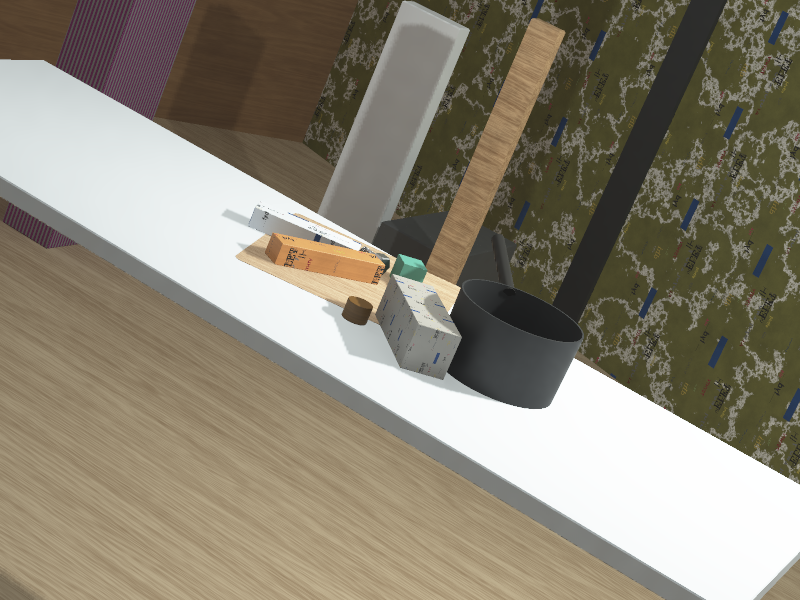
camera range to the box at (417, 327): 2.48 metres.
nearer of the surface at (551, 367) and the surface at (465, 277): The surface at (551, 367).
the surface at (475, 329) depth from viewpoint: 2.53 metres.
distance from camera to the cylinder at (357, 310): 2.59 metres.
